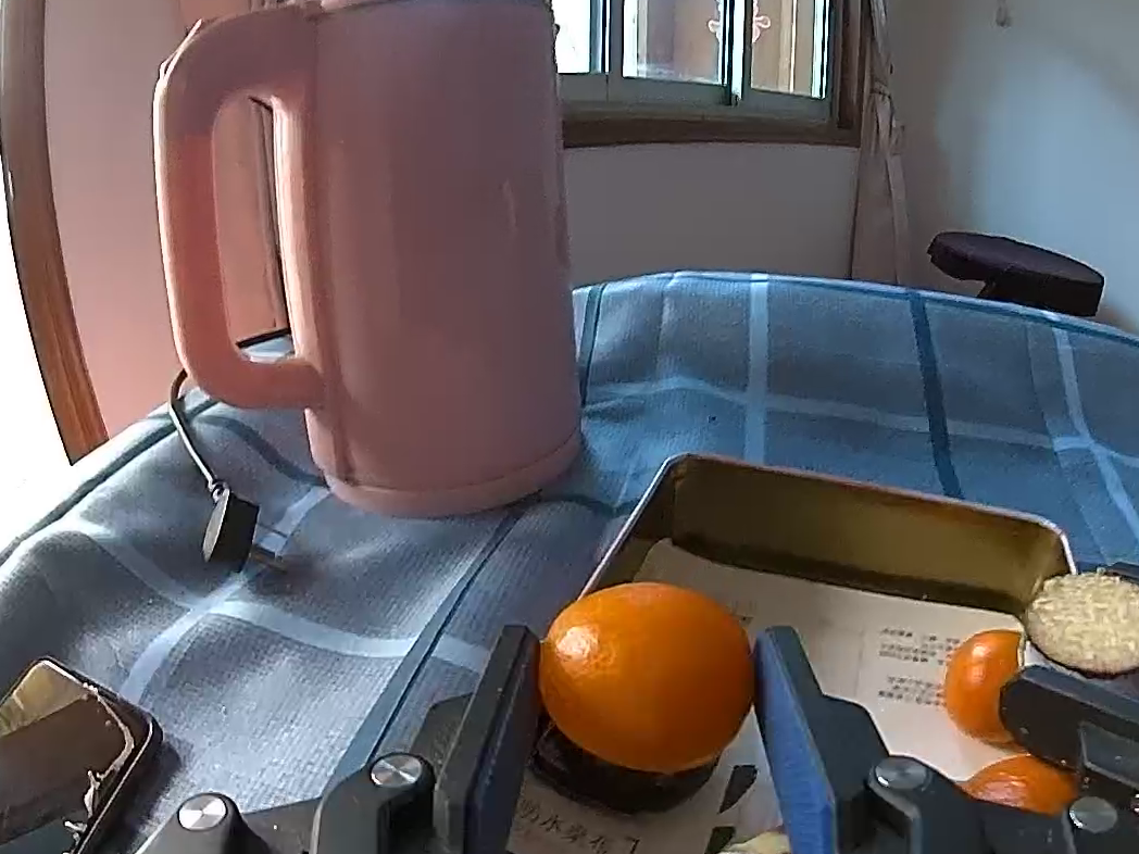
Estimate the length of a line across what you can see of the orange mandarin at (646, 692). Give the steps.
Physical size ≈ 3.4 cm
Edge pixels: (646, 581), (646, 773)
Size in the image = 773 - 581 = 192 px
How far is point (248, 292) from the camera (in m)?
0.742
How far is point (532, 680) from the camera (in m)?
0.109
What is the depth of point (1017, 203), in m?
2.114
